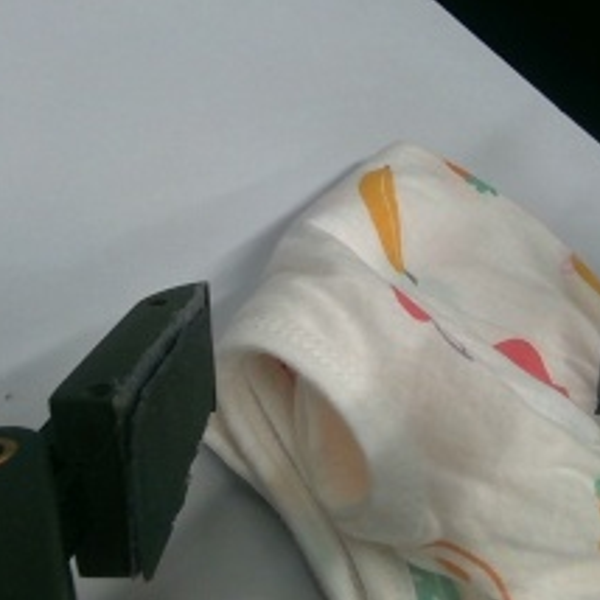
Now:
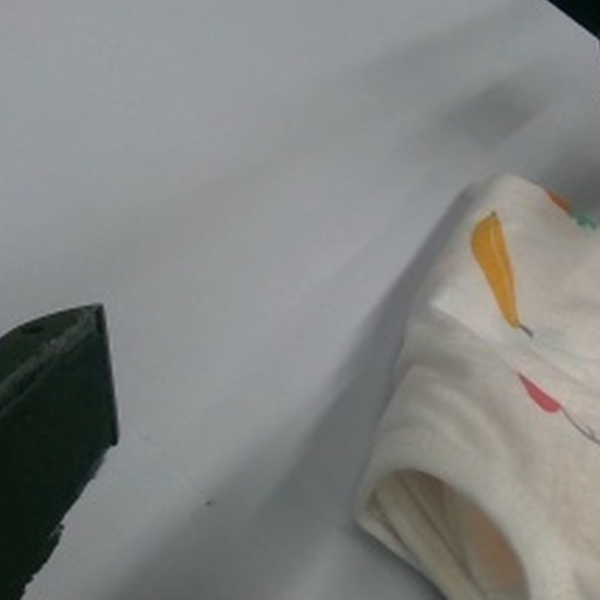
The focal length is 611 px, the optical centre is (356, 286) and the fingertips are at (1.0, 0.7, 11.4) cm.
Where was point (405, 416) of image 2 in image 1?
[261, 304]
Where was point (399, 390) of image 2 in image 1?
[258, 290]
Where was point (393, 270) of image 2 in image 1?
[279, 209]
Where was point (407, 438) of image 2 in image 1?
[258, 323]
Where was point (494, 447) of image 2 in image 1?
[353, 342]
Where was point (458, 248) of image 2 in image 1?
[345, 187]
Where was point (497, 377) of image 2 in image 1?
[365, 279]
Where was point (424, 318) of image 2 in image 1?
[298, 232]
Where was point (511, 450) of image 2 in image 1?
[372, 348]
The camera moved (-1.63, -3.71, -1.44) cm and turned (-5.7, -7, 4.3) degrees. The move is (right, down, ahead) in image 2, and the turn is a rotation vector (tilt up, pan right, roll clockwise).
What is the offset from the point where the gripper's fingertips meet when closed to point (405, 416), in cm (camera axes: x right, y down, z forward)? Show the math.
Match in image 1: (261, 304)
Lens distortion: small
Without the rotation = (261, 304) rotated by (5.7, 7, -4.3) degrees = (336, 247)
Disparity in y = 247 - 416 = -169 px
Pixels from centre = 247 - 286 = -39 px
Depth = (focal length * move down - pixels from centre * move ahead) / disparity = (611 * (-3.71) - (-39) * (-1.44)) / (-169) = (-2266.81 - 56.16) / (-169) = -2322.97 / (-169) = 13.7 cm
Right of the camera = (x - centre x) * depth / focal length = (405 - 356) * 13.7 / 611 = 1.1 cm
Down from the camera = (y - centre y) * depth / focal length = (416 - 286) * 13.7 / 611 = 2.9 cm
Offset = (right, down, depth) - fingertips = (1.1, 2.9, 13.7) - (1.0, 0.7, 11.4) = (0.1, 2.2, 2.3) cm
Between the fingers? no
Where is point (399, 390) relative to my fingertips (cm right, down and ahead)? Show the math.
Match in image 1: (258, 290)
Lens distortion: small
Without the rotation = (258, 290) rotated by (5.7, 7, -4.3) degrees = (332, 234)
Disparity in y = 234 - 390 = -156 px
Pixels from centre = 234 - 286 = -52 px
Depth = (focal length * move down - pixels from centre * move ahead) / disparity = (611 * (-3.71) - (-52) * (-1.44)) / (-156) = (-2266.81 - 74.88) / (-156) = -2341.69 / (-156) = 15.0 cm
Right of the camera = (x - centre x) * depth / focal length = (399 - 356) * 15.0 / 611 = 1.1 cm
Down from the camera = (y - centre y) * depth / focal length = (390 - 286) * 15.0 / 611 = 2.6 cm
Offset = (right, down, depth) - fingertips = (1.1, 2.6, 15.0) - (1.0, 0.7, 11.4) = (0.1, 1.9, 3.6) cm
Between the fingers? no
